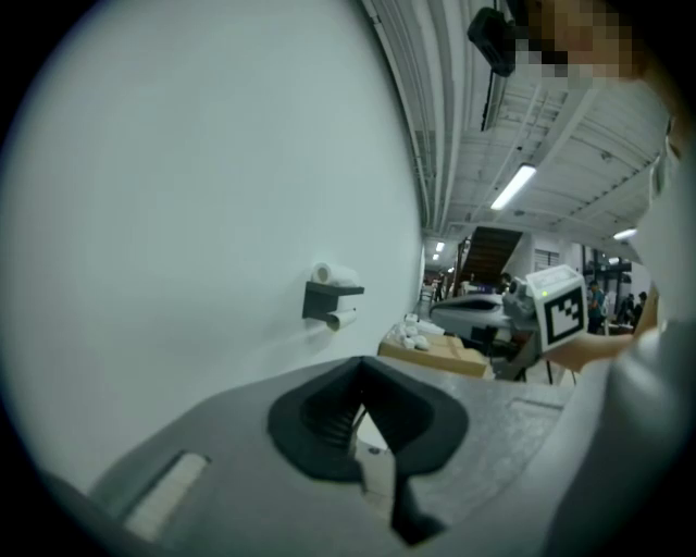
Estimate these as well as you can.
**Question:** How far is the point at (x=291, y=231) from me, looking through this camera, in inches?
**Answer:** 13.6 in

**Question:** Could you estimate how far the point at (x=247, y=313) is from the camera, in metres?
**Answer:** 0.268 m

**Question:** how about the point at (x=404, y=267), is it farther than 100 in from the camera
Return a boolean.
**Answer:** false

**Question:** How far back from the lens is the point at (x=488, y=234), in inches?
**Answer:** 133.2 in

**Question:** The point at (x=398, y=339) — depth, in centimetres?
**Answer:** 127.6 cm

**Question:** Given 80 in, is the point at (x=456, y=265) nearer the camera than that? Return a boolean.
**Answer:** false

